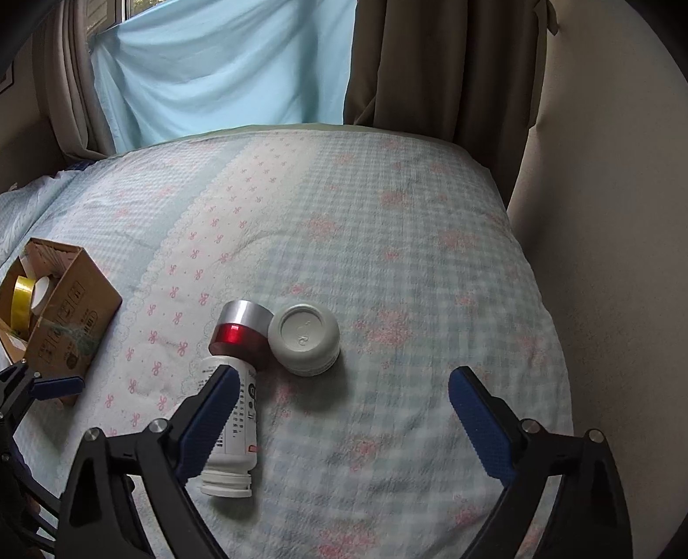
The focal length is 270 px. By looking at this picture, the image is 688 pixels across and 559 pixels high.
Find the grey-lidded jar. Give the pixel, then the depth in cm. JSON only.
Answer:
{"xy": [305, 340], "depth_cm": 18.9}

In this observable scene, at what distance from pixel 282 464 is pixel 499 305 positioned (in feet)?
0.846

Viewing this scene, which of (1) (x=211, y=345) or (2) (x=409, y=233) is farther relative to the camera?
(2) (x=409, y=233)

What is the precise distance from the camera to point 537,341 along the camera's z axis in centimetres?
22.4

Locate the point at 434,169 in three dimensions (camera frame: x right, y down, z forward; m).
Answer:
(0.166, -0.204, 0.443)

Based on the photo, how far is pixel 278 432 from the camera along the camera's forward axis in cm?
18.1

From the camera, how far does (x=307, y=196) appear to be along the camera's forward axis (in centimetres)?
38.1

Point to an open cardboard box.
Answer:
(65,315)

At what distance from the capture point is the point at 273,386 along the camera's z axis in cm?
20.7

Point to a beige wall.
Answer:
[613,215]

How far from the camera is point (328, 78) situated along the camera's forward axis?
692mm

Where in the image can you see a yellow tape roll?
(23, 297)

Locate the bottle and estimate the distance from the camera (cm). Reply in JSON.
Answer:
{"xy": [234, 428], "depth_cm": 15.0}

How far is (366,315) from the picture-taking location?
0.813 feet

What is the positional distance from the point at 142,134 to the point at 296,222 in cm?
121.1

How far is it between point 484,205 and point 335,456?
404 mm

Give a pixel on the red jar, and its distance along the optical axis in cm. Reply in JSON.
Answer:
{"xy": [240, 335], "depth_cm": 19.2}

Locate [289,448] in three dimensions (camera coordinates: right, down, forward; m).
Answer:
(-0.042, 0.129, 0.172)

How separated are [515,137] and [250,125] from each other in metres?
0.703

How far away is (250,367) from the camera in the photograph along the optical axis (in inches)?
7.48

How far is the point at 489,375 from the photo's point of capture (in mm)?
200

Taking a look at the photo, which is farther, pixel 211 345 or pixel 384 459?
pixel 211 345

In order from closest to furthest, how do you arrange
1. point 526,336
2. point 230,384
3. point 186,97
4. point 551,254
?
point 230,384
point 526,336
point 551,254
point 186,97
